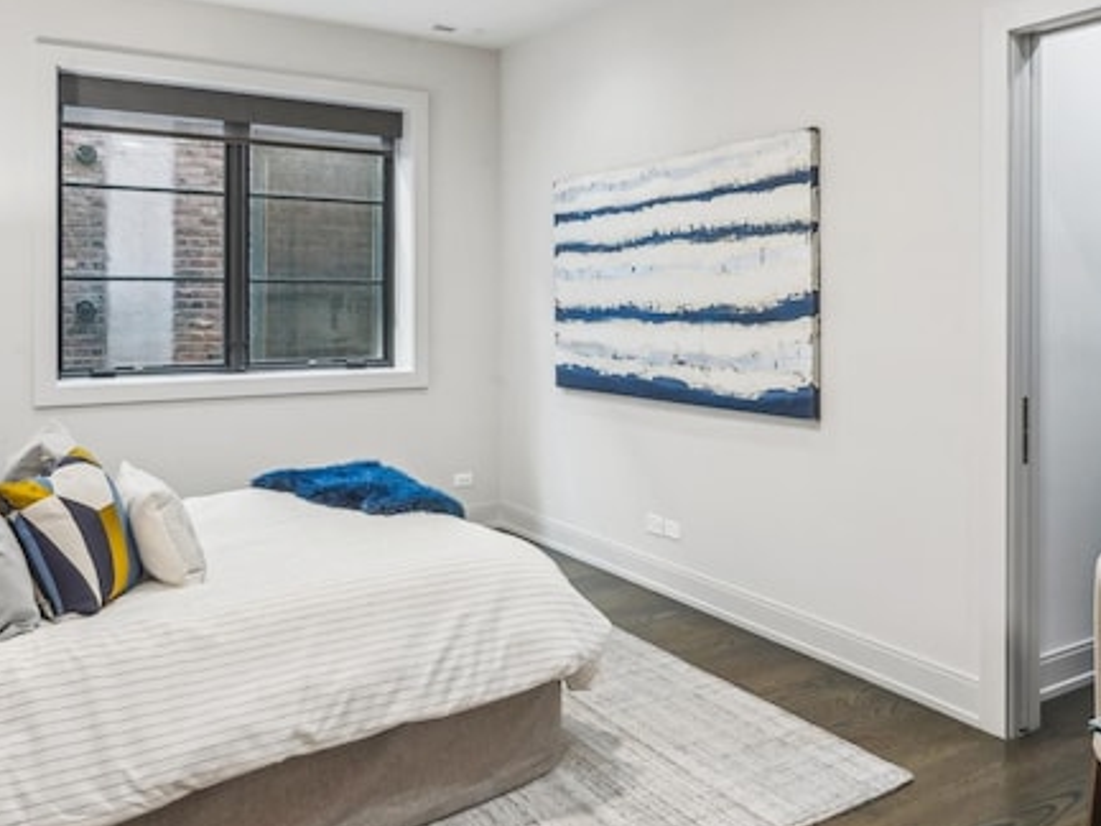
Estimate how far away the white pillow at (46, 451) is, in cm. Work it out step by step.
Endpoints: (5, 479), (64, 426)
Physical size ≈ 22.6 cm
Size in the image = √((64 - 5)² + (479 - 426)²) = 79 px
Focal length ≈ 980 px
Distance = focal length × physical size / size in the image = 980 × 22.6 / 79 = 280.4 cm
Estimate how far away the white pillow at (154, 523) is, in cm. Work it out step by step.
Endpoints: (129, 461), (171, 585)
Physical size ≈ 32.0 cm
Size in the image = √((171 - 129)² + (585 - 461)²) = 131 px
Distance = focal length × physical size / size in the image = 980 × 32.0 / 131 = 239.4 cm
